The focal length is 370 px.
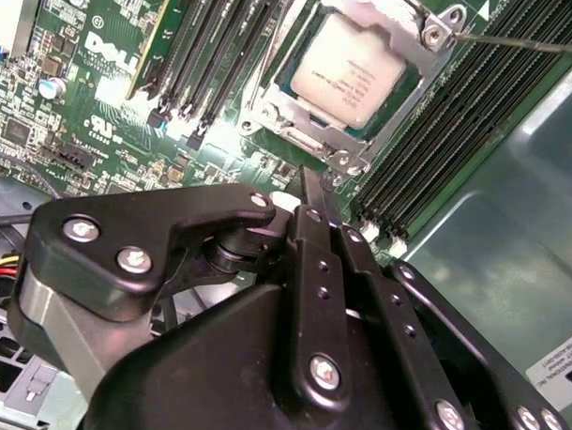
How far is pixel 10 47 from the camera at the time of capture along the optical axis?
165mm

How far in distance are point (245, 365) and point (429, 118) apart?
6.53 inches

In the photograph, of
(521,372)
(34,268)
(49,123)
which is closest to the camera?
(34,268)

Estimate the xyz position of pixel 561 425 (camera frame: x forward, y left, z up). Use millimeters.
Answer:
(85, -63, -48)

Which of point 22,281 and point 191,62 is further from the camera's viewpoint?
point 191,62

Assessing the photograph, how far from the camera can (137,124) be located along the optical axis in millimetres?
191

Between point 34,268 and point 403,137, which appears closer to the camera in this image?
point 34,268

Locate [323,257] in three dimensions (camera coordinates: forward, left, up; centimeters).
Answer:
(9.8, -1.0, -1.1)

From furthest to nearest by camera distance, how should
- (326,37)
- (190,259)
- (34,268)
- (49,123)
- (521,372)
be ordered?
(49,123)
(326,37)
(521,372)
(190,259)
(34,268)

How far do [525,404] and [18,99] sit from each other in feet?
0.781

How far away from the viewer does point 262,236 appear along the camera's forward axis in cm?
11.0

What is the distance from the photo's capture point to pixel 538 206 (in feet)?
0.530

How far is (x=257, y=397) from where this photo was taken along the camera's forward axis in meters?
0.060

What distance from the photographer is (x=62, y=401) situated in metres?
0.172

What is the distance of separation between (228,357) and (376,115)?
15.3cm

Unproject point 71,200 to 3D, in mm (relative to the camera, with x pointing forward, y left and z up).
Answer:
(75, 44, 3)

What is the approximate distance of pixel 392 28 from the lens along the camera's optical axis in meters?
0.164

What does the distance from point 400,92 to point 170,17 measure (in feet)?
0.362

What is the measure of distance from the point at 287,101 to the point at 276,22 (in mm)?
35

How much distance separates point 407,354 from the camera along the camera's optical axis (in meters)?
0.076

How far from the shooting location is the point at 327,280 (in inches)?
3.49

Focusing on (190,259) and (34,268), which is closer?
(34,268)

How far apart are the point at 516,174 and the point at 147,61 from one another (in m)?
0.178
